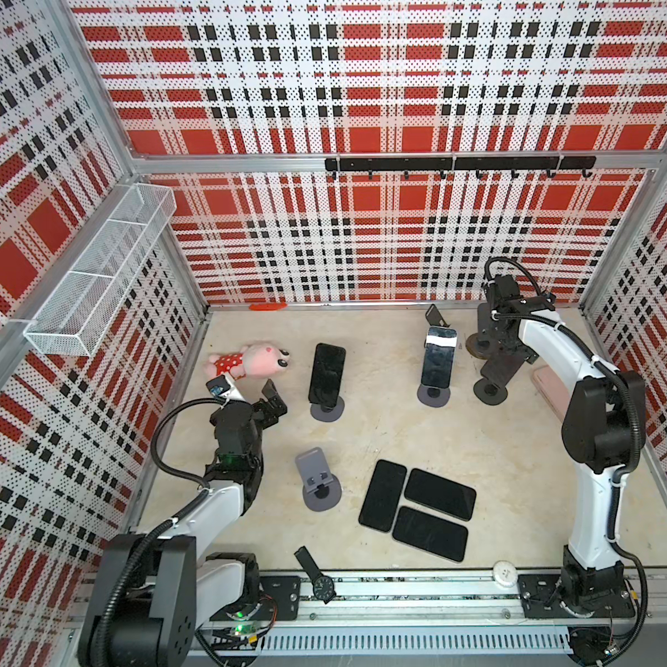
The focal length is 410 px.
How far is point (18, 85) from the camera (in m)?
0.648
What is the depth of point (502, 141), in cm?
89.8
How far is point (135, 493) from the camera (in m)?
0.927
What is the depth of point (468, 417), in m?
1.011
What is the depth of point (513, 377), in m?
0.965
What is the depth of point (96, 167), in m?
0.832
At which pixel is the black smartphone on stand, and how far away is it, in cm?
(444, 537), 81.9 cm
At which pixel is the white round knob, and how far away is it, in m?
(505, 573), 0.766 m
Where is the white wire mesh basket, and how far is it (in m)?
(73, 319), 0.693 m
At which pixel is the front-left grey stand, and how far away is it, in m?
(321, 493), 0.873 m
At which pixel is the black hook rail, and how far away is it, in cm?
(477, 164), 89.3 cm
